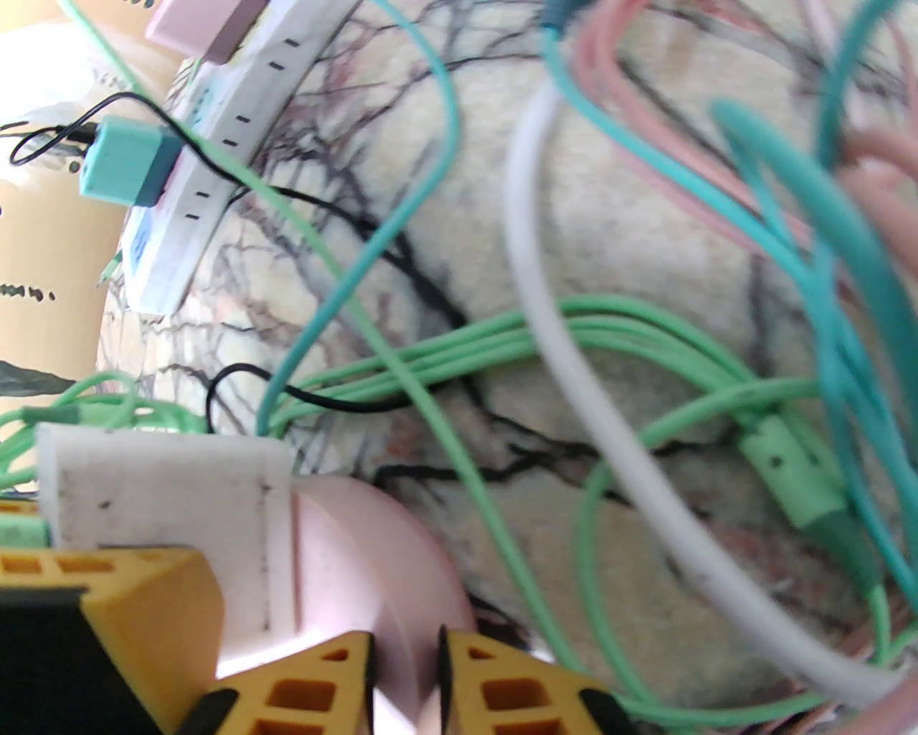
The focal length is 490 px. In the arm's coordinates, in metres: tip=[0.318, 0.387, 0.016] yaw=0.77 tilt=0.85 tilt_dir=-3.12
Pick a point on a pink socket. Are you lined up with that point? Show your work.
Pink socket: pixel (199, 29)
Where the gripper would land if lowered vertically: (424, 611)
Offset right in the image ≈ -0.106 m
Offset up in the image ≈ 0.208 m
Image right, in the arm's axes = (cos(yaw), sin(yaw)) = (cos(0.77), sin(0.77)) = (0.718, 0.696)
Image up, in the arm's axes = (-sin(yaw), cos(yaw)) = (-0.696, 0.718)
Move = offset right × image right + offset up × image up = -0.106 × (0.718, 0.696) + 0.208 × (-0.696, 0.718) = (-0.221, 0.076) m
Target = tip + move = (0.318, 0.387) + (-0.221, 0.076) = (0.097, 0.463) m
Distance to move = √((-0.221)² + 0.076²) = 0.234 m
Lined up (within 0.02 m)? 0.234 ≥ 0.02, so no
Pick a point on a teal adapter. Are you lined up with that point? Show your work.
Teal adapter: pixel (132, 156)
Where the gripper would land if lowered vertically: (424, 611)
Offset right in the image ≈ -0.157 m
Offset up in the image ≈ 0.159 m
Image right, in the arm's axes = (cos(yaw), sin(yaw)) = (cos(0.77), sin(0.77)) = (0.718, 0.696)
Image up, in the arm's axes = (-sin(yaw), cos(yaw)) = (-0.696, 0.718)
Move = offset right × image right + offset up × image up = -0.157 × (0.718, 0.696) + 0.159 × (-0.696, 0.718) = (-0.223, 0.005) m
Target = tip + move = (0.318, 0.387) + (-0.223, 0.005) = (0.095, 0.392) m
Distance to move = √((-0.223)² + 0.005²) = 0.223 m
Lined up (within 0.02 m)? 0.223 ≥ 0.02, so no
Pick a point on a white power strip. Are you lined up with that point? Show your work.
White power strip: pixel (234, 103)
Where the gripper would land if lowered vertically: (424, 611)
Offset right in the image ≈ -0.109 m
Offset up in the image ≈ 0.172 m
Image right, in the arm's axes = (cos(yaw), sin(yaw)) = (cos(0.77), sin(0.77)) = (0.718, 0.696)
Image up, in the arm's axes = (-sin(yaw), cos(yaw)) = (-0.696, 0.718)
Move = offset right × image right + offset up × image up = -0.109 × (0.718, 0.696) + 0.172 × (-0.696, 0.718) = (-0.198, 0.048) m
Target = tip + move = (0.318, 0.387) + (-0.198, 0.048) = (0.120, 0.435) m
Distance to move = √((-0.198)² + 0.048²) = 0.204 m
Lined up (within 0.02 m)? 0.204 ≥ 0.02, so no
